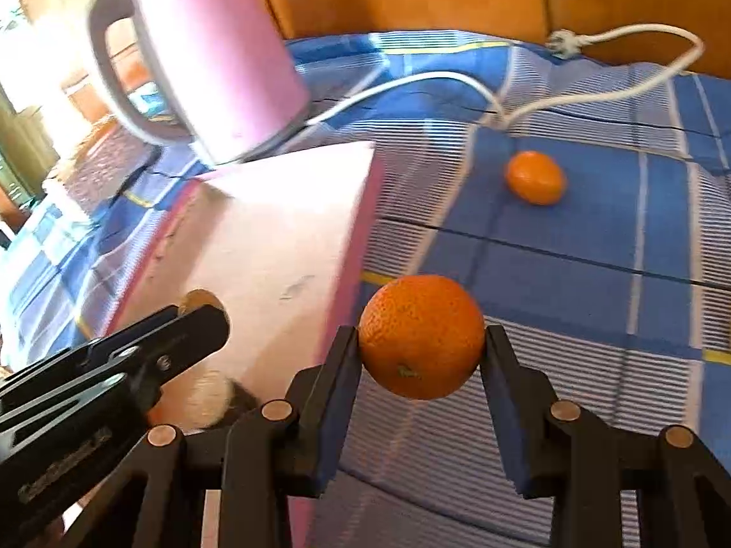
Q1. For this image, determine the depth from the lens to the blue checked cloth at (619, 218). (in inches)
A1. 8.9

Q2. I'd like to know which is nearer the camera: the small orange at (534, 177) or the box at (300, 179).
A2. small orange

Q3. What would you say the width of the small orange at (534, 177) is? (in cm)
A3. 4.1

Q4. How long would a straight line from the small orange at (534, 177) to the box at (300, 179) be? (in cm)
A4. 18.2

